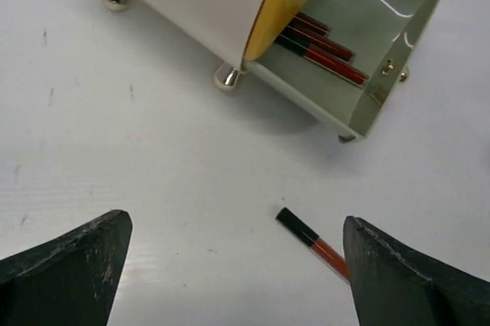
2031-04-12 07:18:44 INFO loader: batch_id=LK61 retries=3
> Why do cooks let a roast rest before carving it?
Resting helps the meat hold on to its juices when it is cut.
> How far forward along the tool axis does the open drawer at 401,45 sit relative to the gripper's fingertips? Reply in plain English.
Approx. 9.4 in.
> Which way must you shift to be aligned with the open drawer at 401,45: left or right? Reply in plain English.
Confirmed: right.
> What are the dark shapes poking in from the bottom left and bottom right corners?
The gripper's fingers
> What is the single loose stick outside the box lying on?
A pale, scuffed flat surface
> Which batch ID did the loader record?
LK61
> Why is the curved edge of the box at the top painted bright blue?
It's yellow, not blue
